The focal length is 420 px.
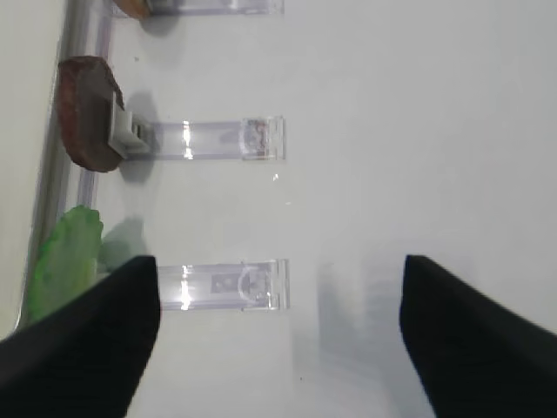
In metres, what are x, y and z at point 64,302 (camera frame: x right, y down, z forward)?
(-0.138, 0.069, 0.274)

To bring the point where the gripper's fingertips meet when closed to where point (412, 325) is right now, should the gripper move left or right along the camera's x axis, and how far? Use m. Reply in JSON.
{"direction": "right", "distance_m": 0.035}

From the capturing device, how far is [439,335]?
0.320ft

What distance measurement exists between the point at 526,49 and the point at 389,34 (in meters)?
0.125

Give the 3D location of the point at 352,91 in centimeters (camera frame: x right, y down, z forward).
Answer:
(6.5, -9.4, 38.7)

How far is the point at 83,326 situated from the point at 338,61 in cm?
36.0

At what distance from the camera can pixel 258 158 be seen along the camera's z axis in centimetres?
37.3

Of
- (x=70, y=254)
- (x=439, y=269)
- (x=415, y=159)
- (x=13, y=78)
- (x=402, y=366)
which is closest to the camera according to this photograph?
(x=439, y=269)

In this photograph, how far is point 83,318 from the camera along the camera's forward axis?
84 mm

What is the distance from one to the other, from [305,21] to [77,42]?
0.219 metres

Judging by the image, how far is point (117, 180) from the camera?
374mm

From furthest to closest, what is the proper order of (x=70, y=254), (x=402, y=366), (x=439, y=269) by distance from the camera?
(x=402, y=366) → (x=70, y=254) → (x=439, y=269)

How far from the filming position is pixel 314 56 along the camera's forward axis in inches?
15.66

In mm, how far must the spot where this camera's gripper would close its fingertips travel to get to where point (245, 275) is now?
230

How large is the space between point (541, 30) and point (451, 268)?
0.796ft

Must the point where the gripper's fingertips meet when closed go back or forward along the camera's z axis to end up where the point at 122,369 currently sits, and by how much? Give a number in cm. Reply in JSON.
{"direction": "back", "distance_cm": 2.5}

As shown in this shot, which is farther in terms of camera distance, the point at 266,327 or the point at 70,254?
the point at 266,327

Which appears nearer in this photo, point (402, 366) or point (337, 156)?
point (402, 366)

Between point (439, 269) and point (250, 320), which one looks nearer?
point (439, 269)

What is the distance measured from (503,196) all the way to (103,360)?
35.2 centimetres

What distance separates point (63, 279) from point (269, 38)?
27.2 centimetres

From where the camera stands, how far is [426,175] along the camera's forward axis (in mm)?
365

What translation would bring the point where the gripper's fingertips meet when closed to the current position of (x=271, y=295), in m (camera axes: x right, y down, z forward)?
(-0.008, 0.056, 0.220)

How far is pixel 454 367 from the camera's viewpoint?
0.091 metres

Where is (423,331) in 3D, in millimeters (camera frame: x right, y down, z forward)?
(35, 34, 106)

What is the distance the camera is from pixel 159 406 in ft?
1.061

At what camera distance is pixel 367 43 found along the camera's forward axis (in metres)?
0.400
